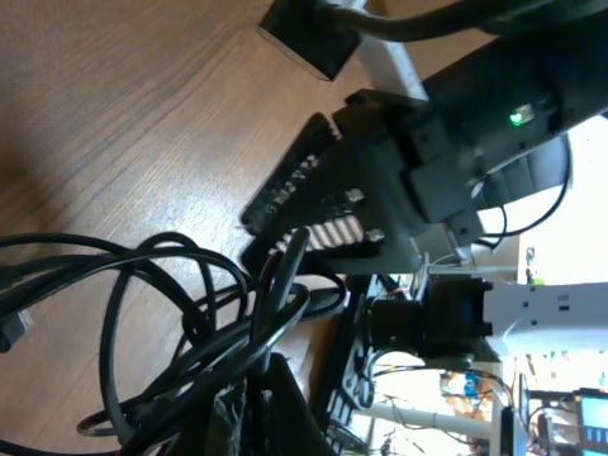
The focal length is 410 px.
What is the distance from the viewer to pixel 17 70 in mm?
218

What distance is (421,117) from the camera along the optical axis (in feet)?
0.559

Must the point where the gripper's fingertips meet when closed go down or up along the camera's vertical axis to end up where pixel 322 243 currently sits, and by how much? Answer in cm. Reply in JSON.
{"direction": "up", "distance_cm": 2.7}

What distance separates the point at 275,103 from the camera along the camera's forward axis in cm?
43.5

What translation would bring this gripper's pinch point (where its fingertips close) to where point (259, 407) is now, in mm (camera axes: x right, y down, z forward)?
(2, -3, -25)

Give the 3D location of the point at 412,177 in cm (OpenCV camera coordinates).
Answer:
(4.4, -2.0, 17.3)

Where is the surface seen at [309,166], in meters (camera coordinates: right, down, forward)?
(0.003, -0.034, 0.233)

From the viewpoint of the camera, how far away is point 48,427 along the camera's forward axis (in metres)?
0.216

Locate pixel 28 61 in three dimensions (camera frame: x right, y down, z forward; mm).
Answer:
(-160, -97, 223)

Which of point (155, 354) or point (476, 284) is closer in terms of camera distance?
point (155, 354)

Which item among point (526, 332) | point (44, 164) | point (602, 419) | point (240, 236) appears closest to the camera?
point (44, 164)

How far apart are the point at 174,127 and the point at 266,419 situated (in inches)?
11.31

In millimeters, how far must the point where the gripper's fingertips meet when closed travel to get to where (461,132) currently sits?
148

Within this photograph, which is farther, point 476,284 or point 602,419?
point 602,419

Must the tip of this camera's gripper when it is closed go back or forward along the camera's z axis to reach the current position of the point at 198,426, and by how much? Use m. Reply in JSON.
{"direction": "back", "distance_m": 0.033}

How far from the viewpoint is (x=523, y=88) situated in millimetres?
190

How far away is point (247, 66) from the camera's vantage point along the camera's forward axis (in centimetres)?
39.9

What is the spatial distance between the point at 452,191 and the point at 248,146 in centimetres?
25.2

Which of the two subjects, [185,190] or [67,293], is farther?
[185,190]

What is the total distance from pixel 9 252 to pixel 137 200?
9.0 centimetres

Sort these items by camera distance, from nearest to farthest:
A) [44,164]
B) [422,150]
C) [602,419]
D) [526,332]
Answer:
[422,150]
[44,164]
[526,332]
[602,419]

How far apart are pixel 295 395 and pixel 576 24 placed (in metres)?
0.201

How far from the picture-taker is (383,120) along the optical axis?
17.8cm

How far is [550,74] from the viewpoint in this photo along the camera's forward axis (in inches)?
7.48

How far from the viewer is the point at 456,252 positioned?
0.194 m

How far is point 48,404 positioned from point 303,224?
0.177 metres

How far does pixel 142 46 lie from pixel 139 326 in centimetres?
20.3
